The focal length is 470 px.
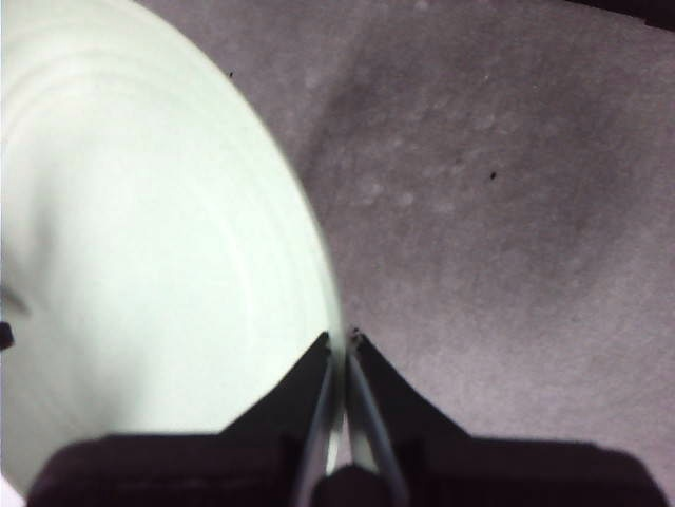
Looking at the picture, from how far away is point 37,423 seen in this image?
0.641 ft

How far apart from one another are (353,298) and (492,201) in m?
0.112

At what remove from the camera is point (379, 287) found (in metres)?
0.324

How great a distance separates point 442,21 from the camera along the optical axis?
306 millimetres

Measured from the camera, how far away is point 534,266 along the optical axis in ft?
0.932

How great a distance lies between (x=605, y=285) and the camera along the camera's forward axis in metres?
0.269

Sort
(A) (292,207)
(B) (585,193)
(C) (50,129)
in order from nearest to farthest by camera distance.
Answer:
(A) (292,207) < (C) (50,129) < (B) (585,193)

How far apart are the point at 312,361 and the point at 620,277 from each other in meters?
0.225

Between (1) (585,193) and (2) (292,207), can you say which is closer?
(2) (292,207)

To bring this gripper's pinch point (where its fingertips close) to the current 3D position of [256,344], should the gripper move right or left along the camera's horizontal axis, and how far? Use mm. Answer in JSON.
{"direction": "left", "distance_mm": 30}

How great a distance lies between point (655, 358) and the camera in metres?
0.260

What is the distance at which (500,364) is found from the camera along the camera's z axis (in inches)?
11.50

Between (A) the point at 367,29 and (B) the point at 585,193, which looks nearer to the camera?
(B) the point at 585,193

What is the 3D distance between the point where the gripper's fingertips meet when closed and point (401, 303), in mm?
187

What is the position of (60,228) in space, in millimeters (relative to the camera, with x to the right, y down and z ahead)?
(-110, -9, 184)

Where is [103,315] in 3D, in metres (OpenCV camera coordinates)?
(-0.094, 0.025, 0.187)

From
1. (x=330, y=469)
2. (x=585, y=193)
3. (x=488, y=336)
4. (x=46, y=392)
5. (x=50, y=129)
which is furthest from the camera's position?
(x=488, y=336)

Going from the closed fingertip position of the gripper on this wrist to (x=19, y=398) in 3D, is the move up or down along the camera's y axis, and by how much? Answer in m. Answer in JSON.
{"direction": "down", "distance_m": 0.035}

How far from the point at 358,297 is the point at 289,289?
180 mm

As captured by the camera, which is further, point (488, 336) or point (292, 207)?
point (488, 336)

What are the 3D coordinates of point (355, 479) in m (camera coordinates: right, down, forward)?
(0.001, 0.031, 0.065)

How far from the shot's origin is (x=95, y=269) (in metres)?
0.183

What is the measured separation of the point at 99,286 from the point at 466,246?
207 millimetres

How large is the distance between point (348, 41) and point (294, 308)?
9.58 inches

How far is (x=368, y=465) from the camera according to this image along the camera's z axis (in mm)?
92

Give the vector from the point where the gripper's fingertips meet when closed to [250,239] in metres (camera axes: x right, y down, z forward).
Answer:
(-0.031, -0.030, 0.021)

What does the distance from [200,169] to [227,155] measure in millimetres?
12
